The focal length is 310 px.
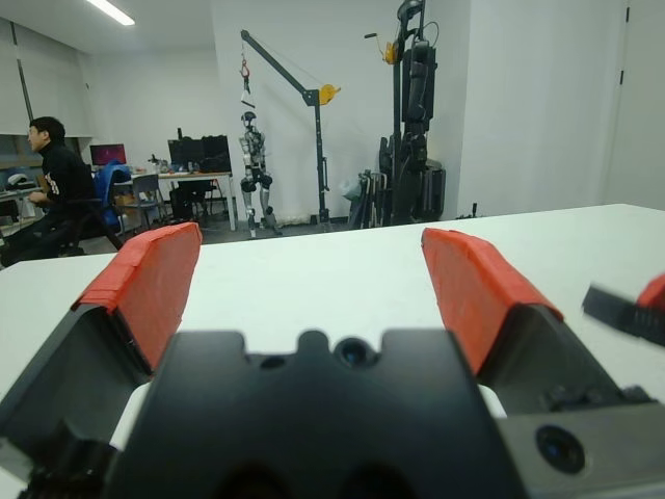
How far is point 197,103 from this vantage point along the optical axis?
3306 millimetres

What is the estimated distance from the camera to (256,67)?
2.136 metres

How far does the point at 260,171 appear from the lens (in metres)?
2.330

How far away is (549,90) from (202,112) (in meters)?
3.036

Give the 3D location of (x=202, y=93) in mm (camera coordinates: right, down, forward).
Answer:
(-1159, -1764, 3277)

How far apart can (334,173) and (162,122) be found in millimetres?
2213

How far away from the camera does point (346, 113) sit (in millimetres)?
2224

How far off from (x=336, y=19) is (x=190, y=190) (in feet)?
5.924

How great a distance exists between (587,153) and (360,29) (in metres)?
1.575

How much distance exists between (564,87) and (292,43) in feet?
5.391

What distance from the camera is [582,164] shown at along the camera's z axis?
177.7 centimetres

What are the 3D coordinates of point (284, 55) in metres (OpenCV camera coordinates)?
(-0.193, -1.392, 2.115)

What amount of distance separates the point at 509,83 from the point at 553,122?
333 millimetres

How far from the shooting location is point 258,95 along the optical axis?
2.191 metres

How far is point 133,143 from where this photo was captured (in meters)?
3.453

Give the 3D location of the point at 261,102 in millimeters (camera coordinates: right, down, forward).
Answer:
(-362, -1120, 2205)

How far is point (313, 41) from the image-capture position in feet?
6.822

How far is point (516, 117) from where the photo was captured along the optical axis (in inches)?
68.06
